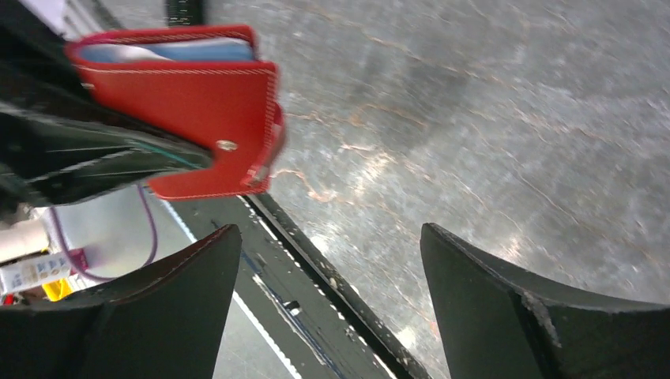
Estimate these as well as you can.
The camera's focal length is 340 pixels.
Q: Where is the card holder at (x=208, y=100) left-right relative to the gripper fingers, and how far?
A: left: 2.2 in
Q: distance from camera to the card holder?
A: 6.1 in
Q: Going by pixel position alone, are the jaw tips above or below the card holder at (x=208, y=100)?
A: below
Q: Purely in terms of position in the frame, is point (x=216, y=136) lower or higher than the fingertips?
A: higher
